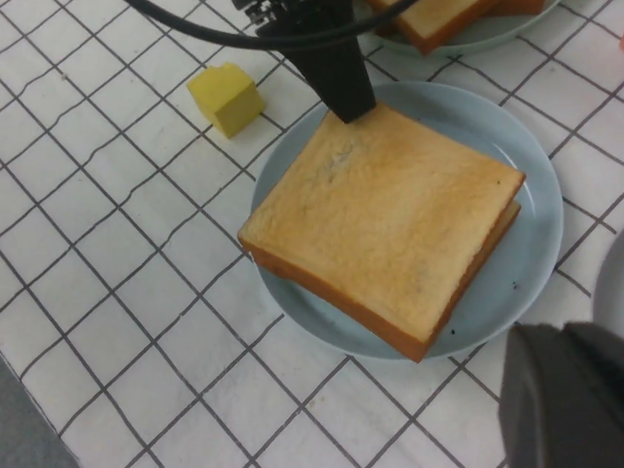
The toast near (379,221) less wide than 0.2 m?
yes

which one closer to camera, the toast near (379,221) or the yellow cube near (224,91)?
toast

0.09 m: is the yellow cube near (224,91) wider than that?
no

